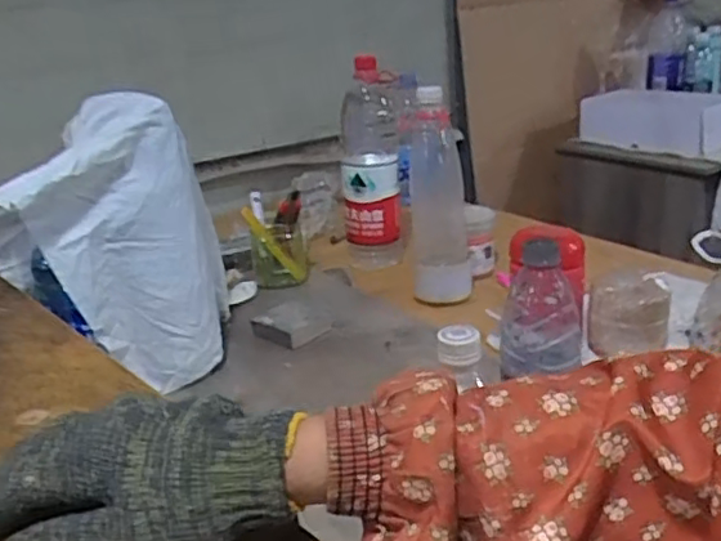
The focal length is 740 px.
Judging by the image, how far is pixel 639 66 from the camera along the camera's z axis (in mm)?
1769

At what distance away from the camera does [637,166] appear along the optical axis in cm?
160.1

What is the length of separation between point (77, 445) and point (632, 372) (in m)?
0.250

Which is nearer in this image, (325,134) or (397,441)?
(397,441)

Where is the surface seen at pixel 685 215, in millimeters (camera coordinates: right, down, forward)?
(674, -113, 1504)

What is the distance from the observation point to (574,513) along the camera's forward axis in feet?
1.022

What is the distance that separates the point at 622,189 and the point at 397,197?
2.396 ft

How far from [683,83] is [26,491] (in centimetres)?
170.4

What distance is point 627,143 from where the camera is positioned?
1605mm

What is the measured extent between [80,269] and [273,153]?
78.7 cm

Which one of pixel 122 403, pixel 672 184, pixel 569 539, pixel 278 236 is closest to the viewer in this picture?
pixel 569 539

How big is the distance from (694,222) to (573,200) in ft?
0.897

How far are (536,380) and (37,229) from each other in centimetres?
56.8

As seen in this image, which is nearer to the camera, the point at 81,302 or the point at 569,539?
the point at 569,539

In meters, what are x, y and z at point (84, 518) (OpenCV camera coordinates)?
(-0.120, 0.108, 0.325)

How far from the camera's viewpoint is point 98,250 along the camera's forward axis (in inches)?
29.32

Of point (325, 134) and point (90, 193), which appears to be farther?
point (325, 134)

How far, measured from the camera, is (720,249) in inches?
28.16

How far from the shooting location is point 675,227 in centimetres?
151.4

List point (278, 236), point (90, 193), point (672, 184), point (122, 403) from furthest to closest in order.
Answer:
point (672, 184)
point (278, 236)
point (90, 193)
point (122, 403)

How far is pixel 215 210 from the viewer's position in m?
1.478

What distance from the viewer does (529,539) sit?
318 mm

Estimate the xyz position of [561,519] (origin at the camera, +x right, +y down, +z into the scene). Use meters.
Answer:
(0.086, 0.107, 0.313)
